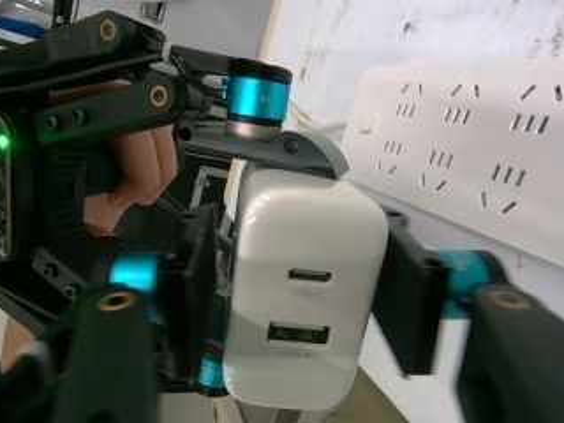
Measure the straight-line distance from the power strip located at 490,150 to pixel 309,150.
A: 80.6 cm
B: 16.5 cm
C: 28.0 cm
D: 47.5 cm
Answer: B
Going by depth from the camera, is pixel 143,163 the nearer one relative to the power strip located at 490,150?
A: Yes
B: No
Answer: A
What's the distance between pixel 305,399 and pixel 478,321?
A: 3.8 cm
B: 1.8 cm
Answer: A
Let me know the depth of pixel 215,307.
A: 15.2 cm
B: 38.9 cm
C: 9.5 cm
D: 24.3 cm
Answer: C
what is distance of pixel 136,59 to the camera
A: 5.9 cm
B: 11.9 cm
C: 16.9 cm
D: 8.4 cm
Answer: D
